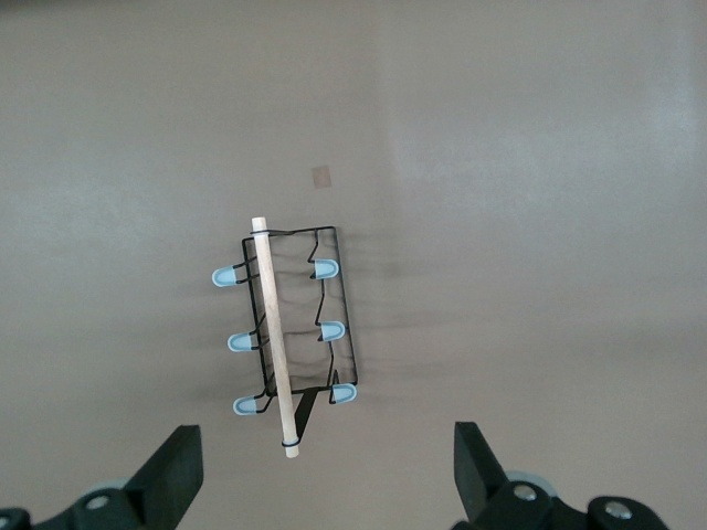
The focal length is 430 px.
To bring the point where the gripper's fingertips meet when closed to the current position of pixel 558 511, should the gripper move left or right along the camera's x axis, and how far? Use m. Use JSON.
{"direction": "right", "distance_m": 0.059}

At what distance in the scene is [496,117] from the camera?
0.578 metres

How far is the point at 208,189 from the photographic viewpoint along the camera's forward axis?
1.949ft

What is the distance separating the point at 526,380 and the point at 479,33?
481mm

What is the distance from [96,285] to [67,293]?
44mm

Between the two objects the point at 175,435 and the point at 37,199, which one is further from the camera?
the point at 37,199

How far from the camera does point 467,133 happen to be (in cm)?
58.0

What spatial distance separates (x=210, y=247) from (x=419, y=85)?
1.193ft

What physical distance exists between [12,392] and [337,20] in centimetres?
70.6

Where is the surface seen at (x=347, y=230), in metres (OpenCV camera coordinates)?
(-0.013, -0.055, 0.595)

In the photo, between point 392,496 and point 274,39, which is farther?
point 392,496

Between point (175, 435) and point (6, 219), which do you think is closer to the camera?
point (175, 435)

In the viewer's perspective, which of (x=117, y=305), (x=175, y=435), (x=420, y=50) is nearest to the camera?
(x=175, y=435)

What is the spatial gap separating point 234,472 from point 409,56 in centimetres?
63.8

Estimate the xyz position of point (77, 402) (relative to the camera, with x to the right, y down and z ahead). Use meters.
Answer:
(-0.410, 0.195, 0.623)

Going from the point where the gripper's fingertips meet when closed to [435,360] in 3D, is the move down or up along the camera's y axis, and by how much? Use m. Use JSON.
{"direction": "down", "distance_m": 0.066}

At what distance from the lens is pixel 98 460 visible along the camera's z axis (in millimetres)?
630

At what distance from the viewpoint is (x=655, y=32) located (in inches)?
22.21

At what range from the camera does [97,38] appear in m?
0.580

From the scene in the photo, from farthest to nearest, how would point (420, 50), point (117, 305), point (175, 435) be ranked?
point (117, 305)
point (420, 50)
point (175, 435)

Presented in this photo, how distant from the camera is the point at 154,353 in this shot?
0.615 m

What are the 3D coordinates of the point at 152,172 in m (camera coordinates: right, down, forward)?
(-0.284, -0.135, 0.594)

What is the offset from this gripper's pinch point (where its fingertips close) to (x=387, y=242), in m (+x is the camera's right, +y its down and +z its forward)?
(0.052, -0.100, 0.431)

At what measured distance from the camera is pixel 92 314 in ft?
2.008

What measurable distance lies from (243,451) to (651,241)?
0.649 metres

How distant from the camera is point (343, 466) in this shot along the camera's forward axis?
622 millimetres

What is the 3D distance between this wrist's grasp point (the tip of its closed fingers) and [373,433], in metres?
0.486
